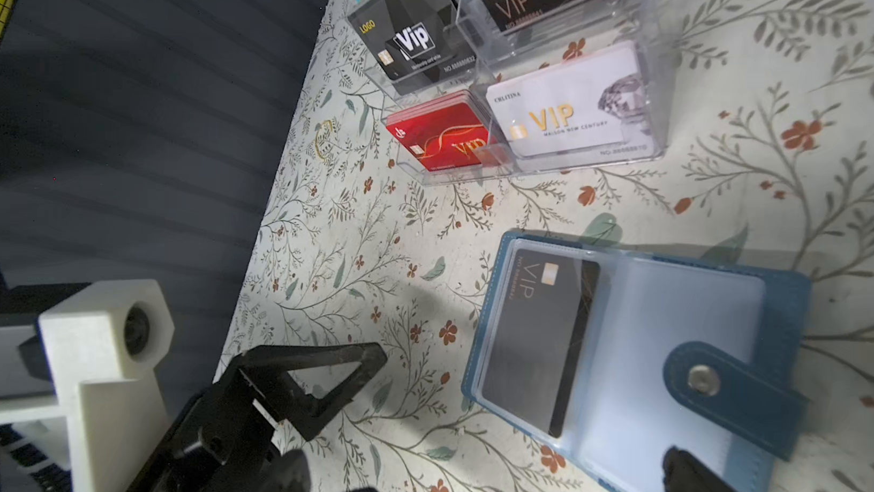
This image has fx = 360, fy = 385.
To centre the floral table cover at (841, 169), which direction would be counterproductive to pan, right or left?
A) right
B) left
B
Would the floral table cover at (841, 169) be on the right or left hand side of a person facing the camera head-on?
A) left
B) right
A
